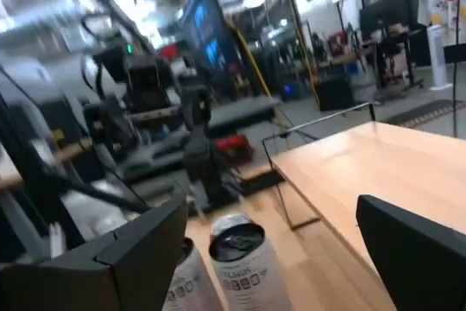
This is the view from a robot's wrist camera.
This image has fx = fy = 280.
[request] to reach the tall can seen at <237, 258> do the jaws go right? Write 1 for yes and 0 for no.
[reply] 0
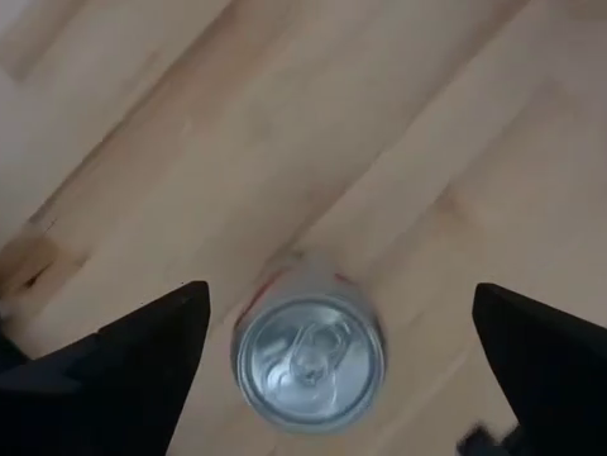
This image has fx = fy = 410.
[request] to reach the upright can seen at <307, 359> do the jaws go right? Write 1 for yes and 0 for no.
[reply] 0
